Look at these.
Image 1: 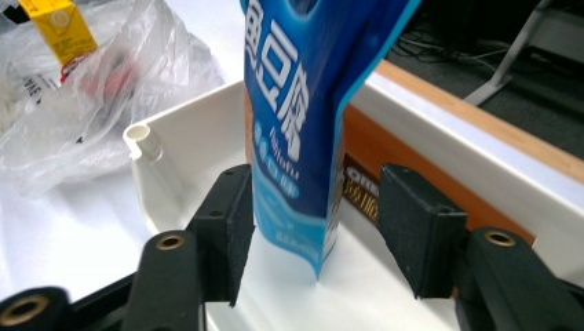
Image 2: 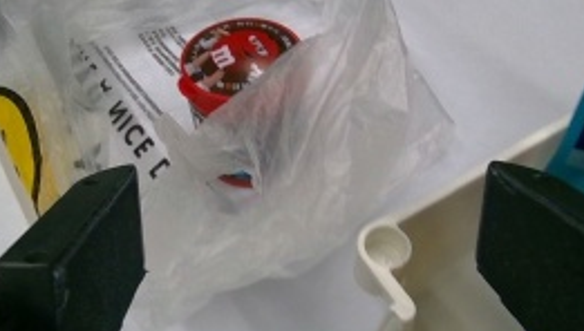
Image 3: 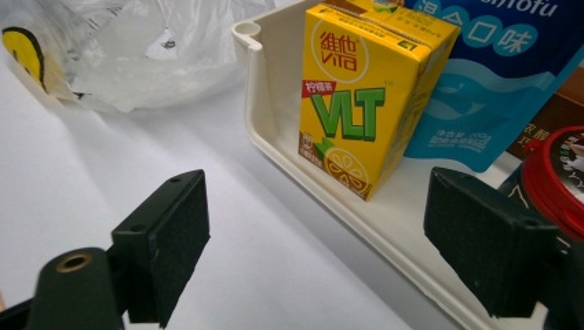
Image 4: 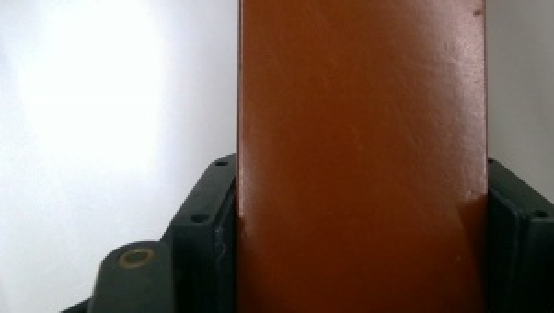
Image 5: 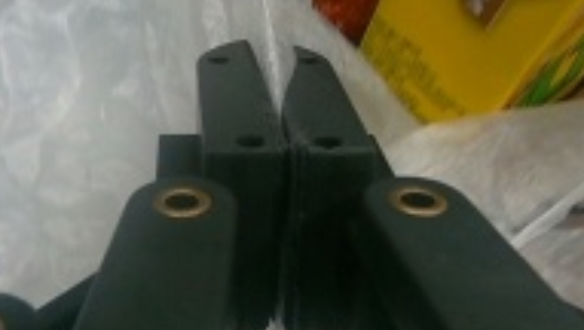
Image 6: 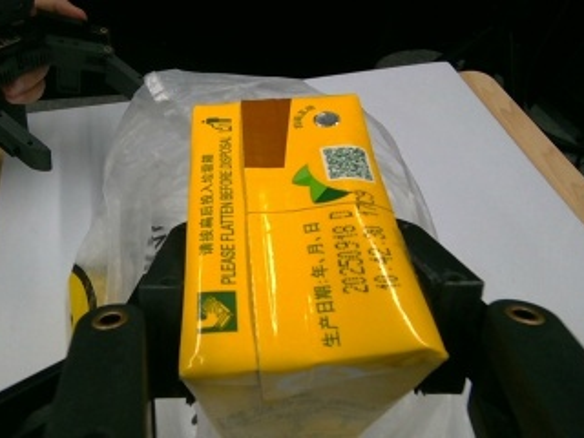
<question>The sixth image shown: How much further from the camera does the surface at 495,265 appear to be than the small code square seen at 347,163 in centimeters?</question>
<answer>25.5 centimetres</answer>
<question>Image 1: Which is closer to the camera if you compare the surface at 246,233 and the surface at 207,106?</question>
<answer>the surface at 246,233</answer>
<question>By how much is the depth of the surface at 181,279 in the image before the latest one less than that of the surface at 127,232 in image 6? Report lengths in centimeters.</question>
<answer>20.8 centimetres</answer>
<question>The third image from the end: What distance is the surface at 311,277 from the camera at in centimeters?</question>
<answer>7.4 centimetres</answer>
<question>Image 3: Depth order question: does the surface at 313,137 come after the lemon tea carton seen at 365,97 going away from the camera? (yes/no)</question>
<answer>yes</answer>
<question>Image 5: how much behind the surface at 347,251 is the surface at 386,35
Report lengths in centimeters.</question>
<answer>8.5 centimetres</answer>
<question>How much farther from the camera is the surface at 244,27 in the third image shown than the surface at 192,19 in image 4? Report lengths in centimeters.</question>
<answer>4.3 centimetres</answer>
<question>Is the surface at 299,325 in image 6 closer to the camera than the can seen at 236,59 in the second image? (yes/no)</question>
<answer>yes</answer>
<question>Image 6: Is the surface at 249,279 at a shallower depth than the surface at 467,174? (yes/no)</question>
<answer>yes</answer>
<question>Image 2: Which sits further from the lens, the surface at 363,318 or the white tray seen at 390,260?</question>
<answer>the surface at 363,318</answer>
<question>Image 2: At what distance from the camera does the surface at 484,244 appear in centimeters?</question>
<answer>9.7 centimetres</answer>
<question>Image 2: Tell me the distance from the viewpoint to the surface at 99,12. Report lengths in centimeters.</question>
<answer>35.1 centimetres</answer>
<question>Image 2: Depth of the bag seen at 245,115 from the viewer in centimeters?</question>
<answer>20.2 centimetres</answer>
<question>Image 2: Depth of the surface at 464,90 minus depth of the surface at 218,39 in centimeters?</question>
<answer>8.4 centimetres</answer>
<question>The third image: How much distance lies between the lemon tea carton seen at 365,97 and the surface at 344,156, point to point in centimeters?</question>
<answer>4.8 centimetres</answer>
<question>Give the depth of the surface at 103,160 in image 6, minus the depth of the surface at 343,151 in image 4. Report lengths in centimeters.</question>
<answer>29.0 centimetres</answer>
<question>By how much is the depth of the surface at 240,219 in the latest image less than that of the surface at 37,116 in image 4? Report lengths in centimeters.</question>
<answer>6.6 centimetres</answer>
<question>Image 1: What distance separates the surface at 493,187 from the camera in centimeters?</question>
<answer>21.6 centimetres</answer>
